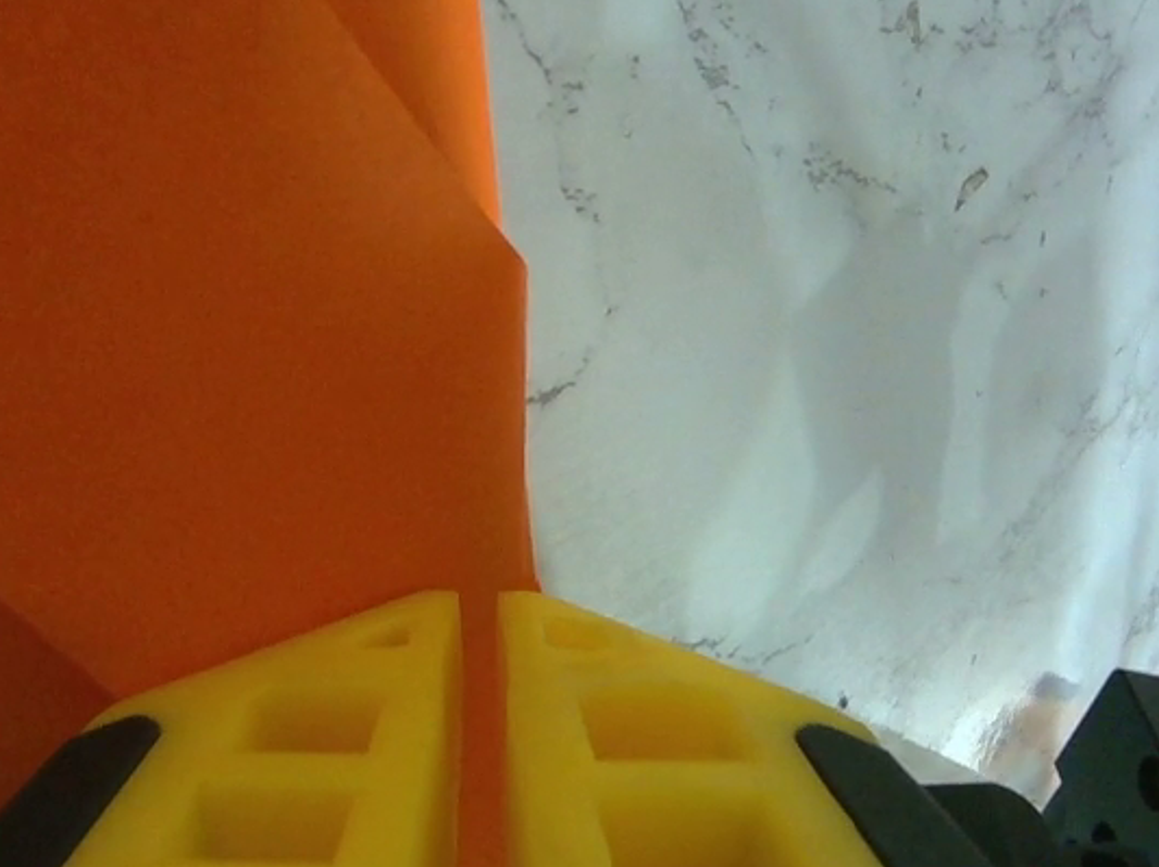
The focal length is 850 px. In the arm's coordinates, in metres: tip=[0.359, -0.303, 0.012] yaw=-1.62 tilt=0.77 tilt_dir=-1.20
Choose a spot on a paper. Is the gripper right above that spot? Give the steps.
Paper: at (146, 264)
Where the gripper would land: (477, 635)
Offset right in the picture ≈ -0.034 m
Offset up in the picture ≈ 0.043 m
Picture right, in the arm's axes = (cos(yaw), sin(yaw)) = (cos(-1.62), sin(-1.62)) = (-0.049, -0.999)
Picture up, in the arm's axes = (-sin(yaw), cos(yaw)) = (0.999, -0.049)
Move = offset right × picture right + offset up × picture up = -0.034 × (-0.049, -0.999) + 0.043 × (0.999, -0.049) = (0.045, 0.032) m
New position = tip + move = (0.359, -0.303) + (0.045, 0.032) = (0.404, -0.271) m
Distance to move = √(0.045² + 0.032²) = 0.055 m
Lined up (within 0.02 m)? 0.055 ≥ 0.02, so no
